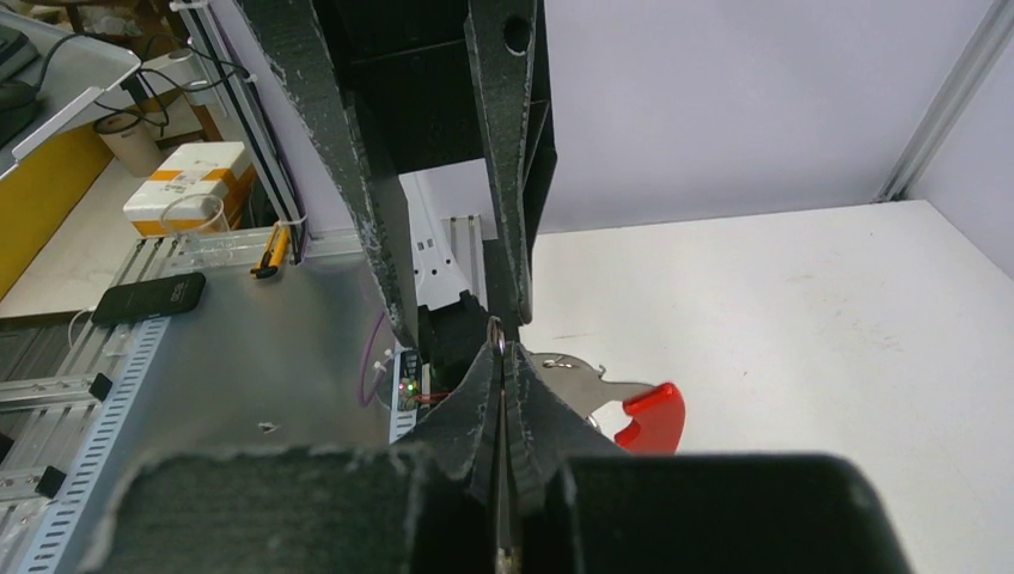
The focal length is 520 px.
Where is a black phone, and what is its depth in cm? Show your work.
Pixel: (157, 298)
Opposite edges: (95, 309), (202, 290)
Size in pixels = √((202 - 95)² + (309 - 290)²) = 109 px
Actual size ≈ 15.9 cm
Distance from the camera = focal length · actual size / size in pixels = 520 · 15.9 / 109 = 75.9 cm
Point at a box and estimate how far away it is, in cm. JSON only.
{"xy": [209, 168], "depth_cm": 124.9}
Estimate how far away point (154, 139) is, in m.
2.446
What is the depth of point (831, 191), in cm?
88.4
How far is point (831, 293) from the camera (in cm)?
71.5
